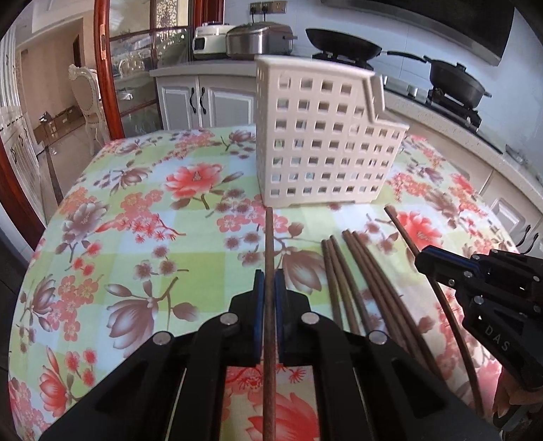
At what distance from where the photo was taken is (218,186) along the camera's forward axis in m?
0.26

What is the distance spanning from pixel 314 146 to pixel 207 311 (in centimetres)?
16.6

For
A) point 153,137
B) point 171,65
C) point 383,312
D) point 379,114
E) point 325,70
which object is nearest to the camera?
point 325,70

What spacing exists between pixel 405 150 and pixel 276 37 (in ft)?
2.70

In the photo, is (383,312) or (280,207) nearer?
(383,312)

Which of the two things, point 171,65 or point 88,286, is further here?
point 171,65

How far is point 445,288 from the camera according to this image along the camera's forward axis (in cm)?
17.0

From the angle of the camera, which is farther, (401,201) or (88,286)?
(401,201)

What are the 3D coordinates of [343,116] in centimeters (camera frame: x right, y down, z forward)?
(6.1, -8.9, 16.5)

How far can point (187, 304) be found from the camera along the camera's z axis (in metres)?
0.15

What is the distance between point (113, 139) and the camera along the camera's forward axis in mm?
975

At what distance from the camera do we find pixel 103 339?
0.12 metres

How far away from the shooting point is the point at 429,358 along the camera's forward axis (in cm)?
11.8

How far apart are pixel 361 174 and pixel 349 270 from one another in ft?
0.34

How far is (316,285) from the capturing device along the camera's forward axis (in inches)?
6.83

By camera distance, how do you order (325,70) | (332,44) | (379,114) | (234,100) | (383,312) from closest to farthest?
(325,70) < (383,312) < (379,114) < (332,44) < (234,100)

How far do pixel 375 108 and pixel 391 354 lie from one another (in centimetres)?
25.4

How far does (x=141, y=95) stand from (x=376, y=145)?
1.42 meters

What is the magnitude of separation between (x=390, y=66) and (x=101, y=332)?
1300 millimetres

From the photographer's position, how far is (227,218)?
0.727 feet

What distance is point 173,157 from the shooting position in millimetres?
306

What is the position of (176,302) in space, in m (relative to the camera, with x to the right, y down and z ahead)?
(-0.076, 0.066, 0.154)

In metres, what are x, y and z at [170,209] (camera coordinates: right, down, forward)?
(-0.113, -0.012, 0.226)
